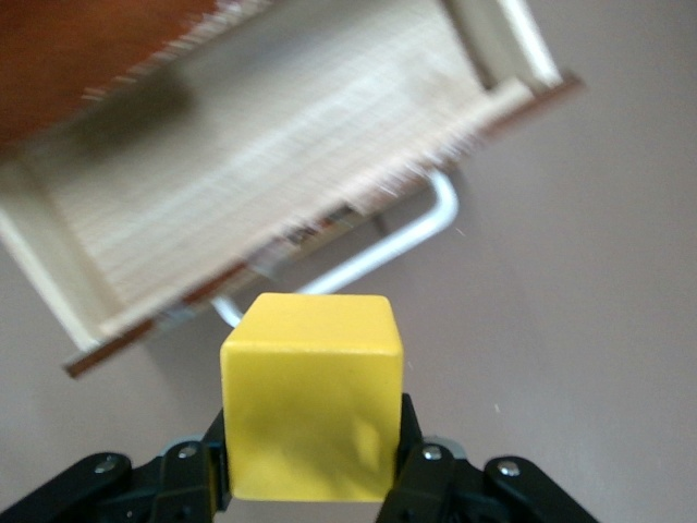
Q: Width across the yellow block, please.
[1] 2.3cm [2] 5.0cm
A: 2
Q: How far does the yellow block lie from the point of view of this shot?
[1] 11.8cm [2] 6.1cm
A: 1
